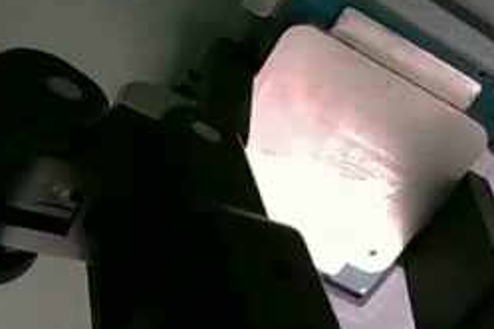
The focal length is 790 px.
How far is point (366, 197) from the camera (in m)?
0.153
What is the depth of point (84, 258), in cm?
11.1
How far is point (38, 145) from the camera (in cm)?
10.2
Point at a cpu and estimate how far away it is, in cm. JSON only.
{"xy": [356, 141], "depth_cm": 14.7}
